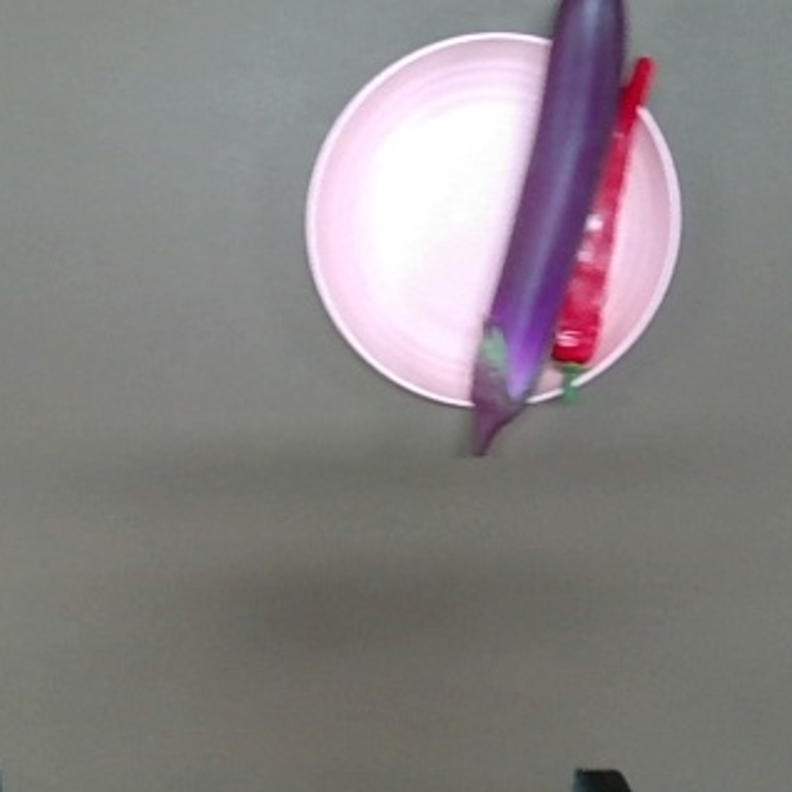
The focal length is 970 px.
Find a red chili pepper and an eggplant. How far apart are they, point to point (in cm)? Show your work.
Red chili pepper: at (589, 282), depth ≈ 51.2 cm
Eggplant: at (579, 103), depth ≈ 47.6 cm
Gap in the image plane ≈ 8.5 cm
Depth gap = 51.2 − 47.6 = 3.6 cm
Total distance = √(gap in the image plane² + depth gap²) = √(8.5² + 3.6²) = 9.2 cm
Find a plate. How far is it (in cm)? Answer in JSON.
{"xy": [419, 170], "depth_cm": 53.0}
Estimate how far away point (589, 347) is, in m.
0.52
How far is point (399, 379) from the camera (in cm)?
54.0
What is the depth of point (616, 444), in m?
0.56
